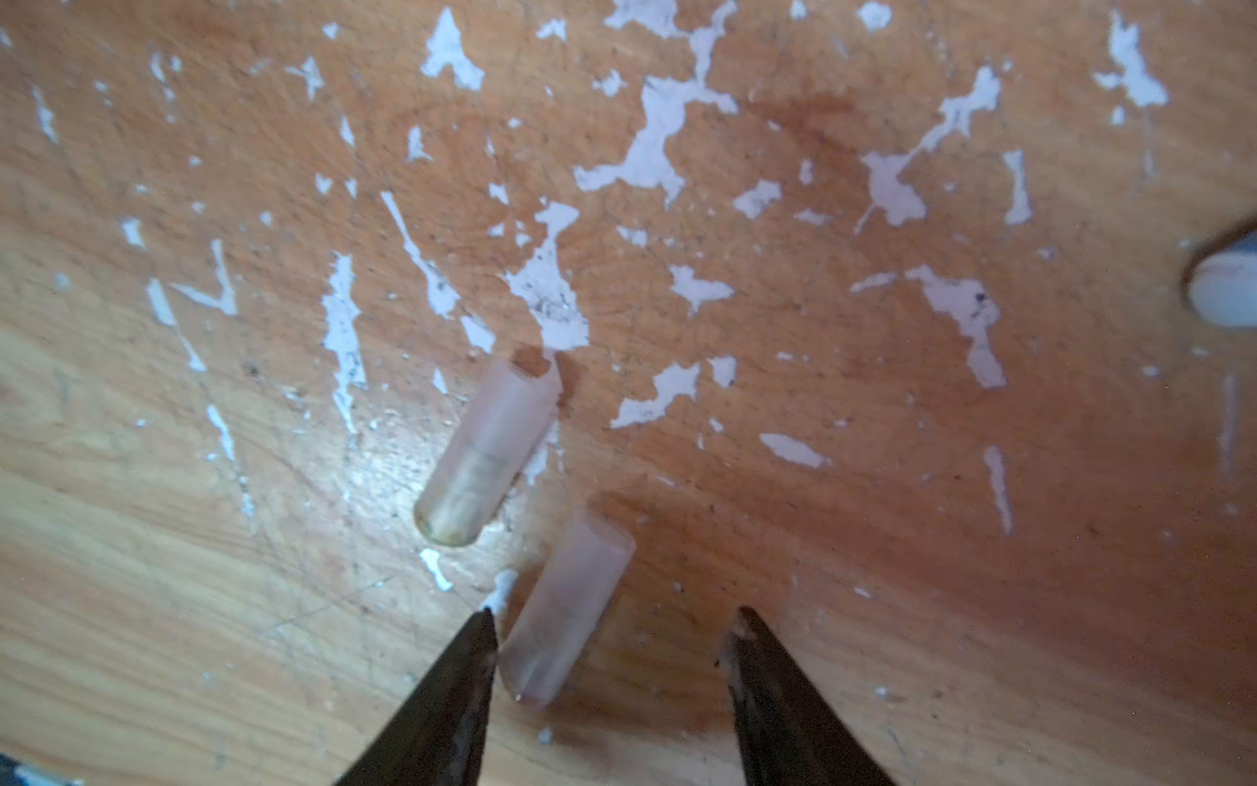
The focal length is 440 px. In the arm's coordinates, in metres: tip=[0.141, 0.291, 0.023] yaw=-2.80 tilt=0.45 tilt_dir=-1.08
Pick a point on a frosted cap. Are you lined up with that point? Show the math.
Frosted cap: at (573, 591)
Spot straight below the gripper: (611, 610)
Gap right in the picture ≈ -0.007 m
Gap up in the picture ≈ 0.009 m
Picture right, in the arm's axes = (cos(yaw), sin(yaw)) = (cos(-2.80), sin(-2.80)) = (-0.942, -0.335)
Picture up, in the arm's axes = (-sin(yaw), cos(yaw)) = (0.335, -0.942)
Move = gap right · picture right + gap up · picture up = -0.007 · (-0.942, -0.335) + 0.009 · (0.335, -0.942) = (0.010, -0.006) m
New position = tip + move = (0.141, 0.291) + (0.010, -0.006) = (0.151, 0.285) m
Distance to move = √(0.010² + (-0.006)²) = 0.012 m
Lined up (within 0.02 m)? 0.012 < 0.02, so yes
